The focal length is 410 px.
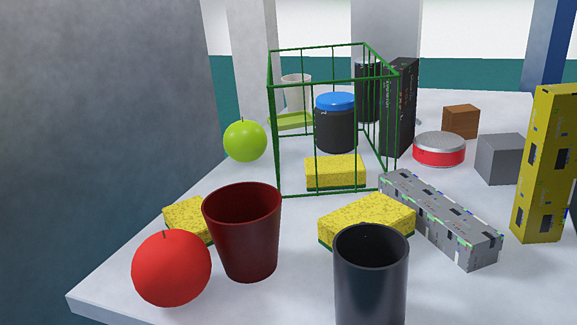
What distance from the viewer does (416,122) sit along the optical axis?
84.7 cm

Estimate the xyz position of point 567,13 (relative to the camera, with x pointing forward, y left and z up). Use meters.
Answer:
(1.413, -0.958, 0.511)

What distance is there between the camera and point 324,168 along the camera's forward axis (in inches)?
25.17

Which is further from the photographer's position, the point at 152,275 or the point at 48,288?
the point at 48,288

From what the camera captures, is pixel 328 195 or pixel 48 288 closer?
pixel 328 195

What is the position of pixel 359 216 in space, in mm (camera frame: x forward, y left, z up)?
(509, -87, -67)

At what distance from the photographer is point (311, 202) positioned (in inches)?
24.26

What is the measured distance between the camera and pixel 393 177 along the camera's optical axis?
58.7 centimetres

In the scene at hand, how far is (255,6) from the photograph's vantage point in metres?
2.275

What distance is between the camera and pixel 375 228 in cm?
39.7

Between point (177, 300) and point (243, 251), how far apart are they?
81 millimetres

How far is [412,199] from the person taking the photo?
0.531 meters

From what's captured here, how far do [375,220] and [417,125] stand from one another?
0.409 metres

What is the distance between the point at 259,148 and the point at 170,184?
1.795 feet

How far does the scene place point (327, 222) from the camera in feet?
1.652

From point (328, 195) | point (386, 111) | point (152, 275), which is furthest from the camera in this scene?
point (386, 111)

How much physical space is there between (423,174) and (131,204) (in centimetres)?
73.0

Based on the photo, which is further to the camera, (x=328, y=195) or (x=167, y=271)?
(x=328, y=195)

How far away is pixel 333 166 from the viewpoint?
2.109 feet

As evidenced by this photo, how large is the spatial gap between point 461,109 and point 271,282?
493 millimetres

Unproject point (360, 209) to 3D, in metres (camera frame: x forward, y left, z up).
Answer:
(0.525, -0.091, -0.059)

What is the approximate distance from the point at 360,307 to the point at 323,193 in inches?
10.94

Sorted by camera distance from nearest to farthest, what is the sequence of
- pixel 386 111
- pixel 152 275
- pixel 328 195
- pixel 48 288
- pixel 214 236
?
pixel 152 275 → pixel 214 236 → pixel 328 195 → pixel 386 111 → pixel 48 288
